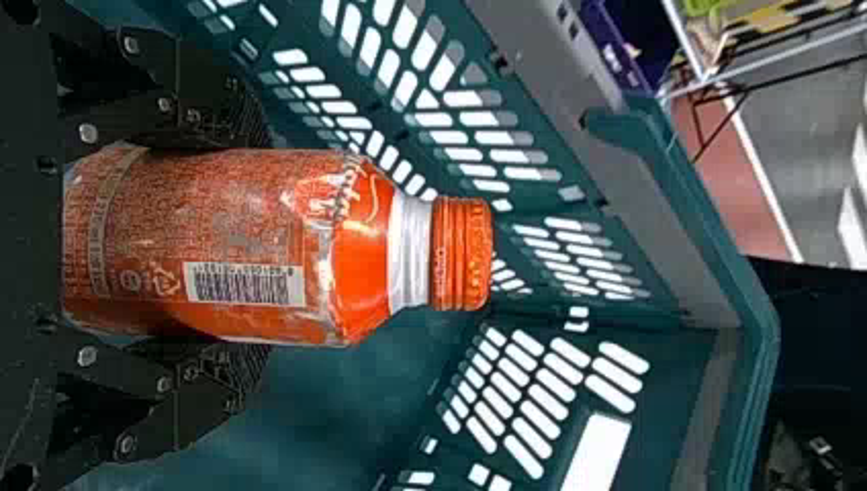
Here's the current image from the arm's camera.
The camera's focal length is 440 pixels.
(1) Considering only the image's vertical axis, to reach the white-backed barcode, which way does the basket located at (587,387) need to move?
Solution: up
(2) which direction does the ribbed orange cap located at (461,228) need to be dragged to reach the bottle, right or left?
Solution: left
(3) Is the white-backed barcode too wide to fit in the gripper, which opens to 3 cm? Write 1 for yes and 0 for no.
Solution: 0
(4) The basket located at (587,387) doesn't move. Which way, right or left, does the bottle need to travel in the image to reach it?
Solution: right
(5) Given that the ribbed orange cap located at (461,228) won't move, must the white-backed barcode go left or right to reach it?
Solution: right
